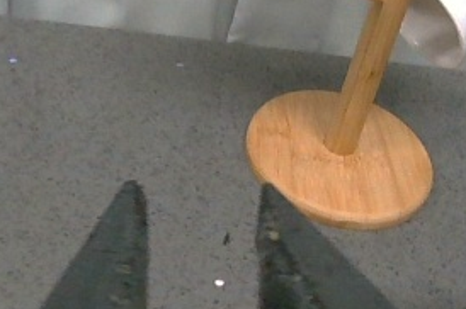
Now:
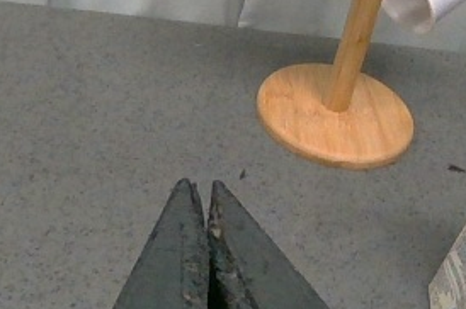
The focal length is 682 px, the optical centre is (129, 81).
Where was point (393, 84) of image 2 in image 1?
[407, 115]
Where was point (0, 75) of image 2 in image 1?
out of view
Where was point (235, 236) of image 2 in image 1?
on the gripper
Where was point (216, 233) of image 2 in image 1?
on the gripper
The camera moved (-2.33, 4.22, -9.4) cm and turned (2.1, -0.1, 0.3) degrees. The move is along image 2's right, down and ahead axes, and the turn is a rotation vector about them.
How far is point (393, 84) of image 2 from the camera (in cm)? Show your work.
Same point in image 1: (407, 115)
Lens distortion: small
Corrected for the turn = (407, 115) rotated by (-2.1, 0.1, -0.3) degrees = (409, 139)
Shift in y = 139 - 84 = 55 px
Pixels from centre = 139 - 81 = 58 px
Depth = (focal length × move down - pixels from centre × move ahead) / shift = (682 × 4.22 - 58 × (-9.4)) / 55 = (2878.04 - (-545.2)) / 55 = 3423.24 / 55 = 62.2 cm
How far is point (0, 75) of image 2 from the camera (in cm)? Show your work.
Same point in image 1: out of view, so can't triangulate
Depth ≈ 59.5 cm
